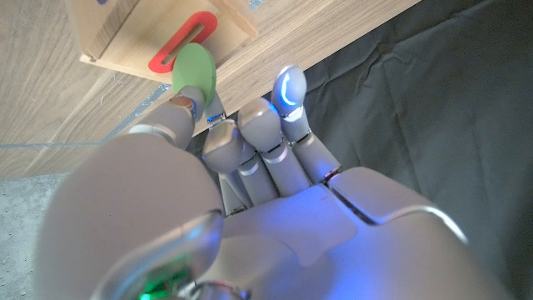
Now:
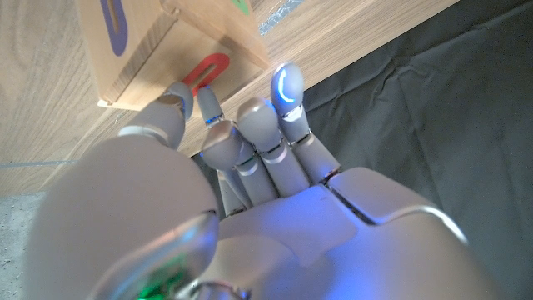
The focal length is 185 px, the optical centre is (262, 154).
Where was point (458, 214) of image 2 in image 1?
[433, 194]
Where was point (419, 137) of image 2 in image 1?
[400, 122]
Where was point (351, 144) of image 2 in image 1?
[338, 130]
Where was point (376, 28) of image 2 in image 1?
[361, 13]
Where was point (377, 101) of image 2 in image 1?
[362, 87]
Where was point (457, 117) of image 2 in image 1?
[435, 103]
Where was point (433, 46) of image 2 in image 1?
[415, 33]
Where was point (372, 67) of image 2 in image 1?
[358, 54]
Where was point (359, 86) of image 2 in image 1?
[345, 72]
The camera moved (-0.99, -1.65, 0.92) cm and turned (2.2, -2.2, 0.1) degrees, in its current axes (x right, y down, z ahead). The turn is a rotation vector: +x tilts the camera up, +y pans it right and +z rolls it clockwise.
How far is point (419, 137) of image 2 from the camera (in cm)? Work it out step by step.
Same point in image 1: (400, 122)
Lens distortion: small
Without the rotation = (400, 122) rotated by (-2.2, 2.2, -0.1) degrees = (410, 128)
Parallax in x = 410 - 419 = -9 px, too small to triangulate
Depth by eye ≈ 38.2 cm
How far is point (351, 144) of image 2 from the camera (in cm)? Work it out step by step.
Same point in image 1: (338, 130)
Lens distortion: small
Without the rotation = (338, 130) rotated by (-2.2, 2.2, -0.1) degrees = (346, 137)
Parallax in y = 137 - 144 = -7 px, too small to triangulate
Depth by eye ≈ 44.6 cm
